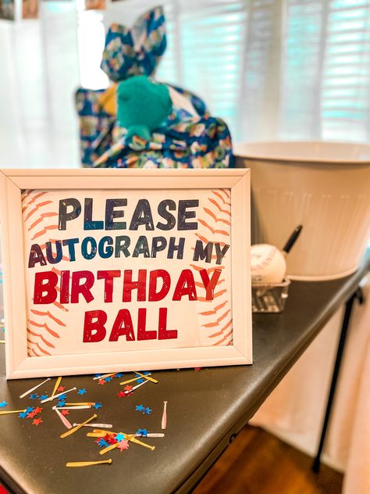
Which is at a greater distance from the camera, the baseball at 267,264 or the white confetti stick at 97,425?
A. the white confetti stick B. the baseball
B.
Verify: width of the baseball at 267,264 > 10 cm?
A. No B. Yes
A.
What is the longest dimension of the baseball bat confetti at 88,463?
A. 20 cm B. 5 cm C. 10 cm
B.
